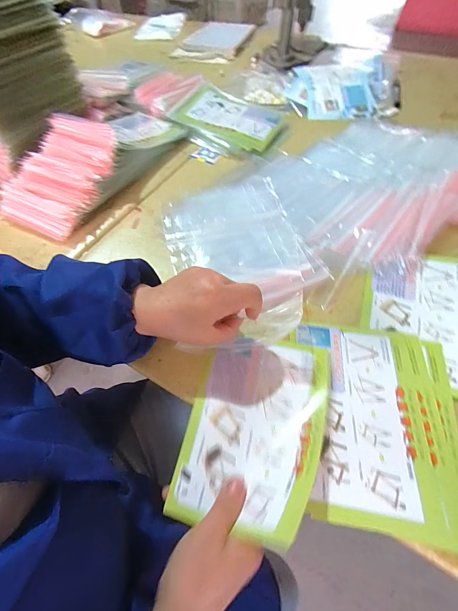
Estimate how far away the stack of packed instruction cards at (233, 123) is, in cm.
64.8
